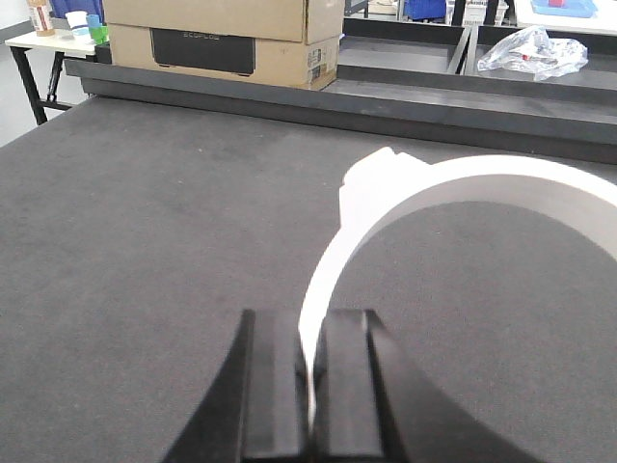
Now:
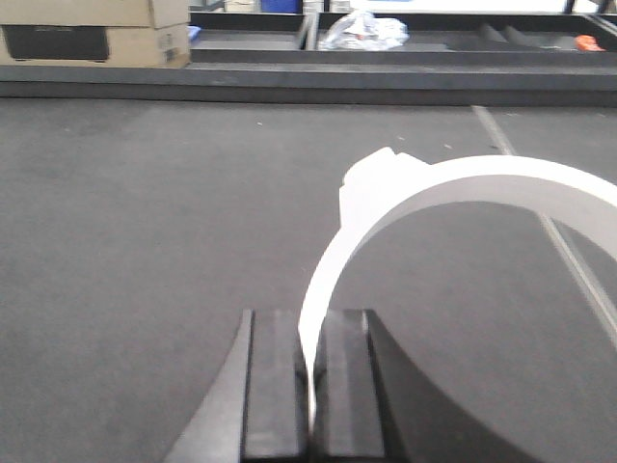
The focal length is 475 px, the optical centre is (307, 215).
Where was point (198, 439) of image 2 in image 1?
on the gripper
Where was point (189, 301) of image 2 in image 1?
hidden
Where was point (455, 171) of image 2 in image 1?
moved
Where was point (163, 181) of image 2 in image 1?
[295, 235]
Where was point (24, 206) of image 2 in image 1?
[145, 244]
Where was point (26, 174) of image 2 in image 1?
[153, 200]
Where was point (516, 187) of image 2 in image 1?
moved
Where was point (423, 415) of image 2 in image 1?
on the gripper
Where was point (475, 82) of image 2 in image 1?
out of view
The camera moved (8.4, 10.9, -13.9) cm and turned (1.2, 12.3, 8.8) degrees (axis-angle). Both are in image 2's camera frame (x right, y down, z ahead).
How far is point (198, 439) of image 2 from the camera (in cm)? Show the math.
Match in image 1: it moves with the camera, so can't triangulate
Estimated depth: about 7.3 cm
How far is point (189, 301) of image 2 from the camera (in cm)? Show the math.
Match in image 1: hidden, so can't triangulate
Estimated depth: about 54.8 cm
